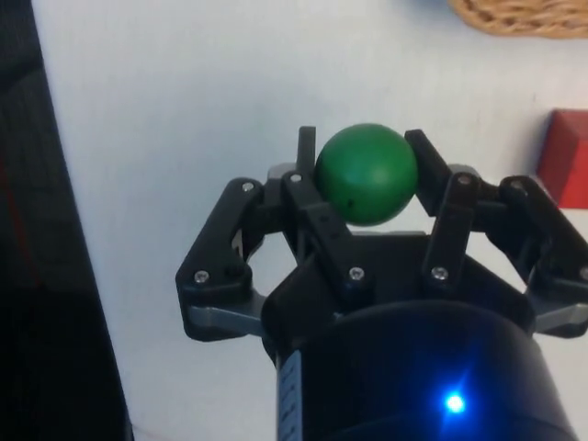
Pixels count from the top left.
the red cube observed depth = 356mm
depth at the green ball = 194mm
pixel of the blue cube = Not in view
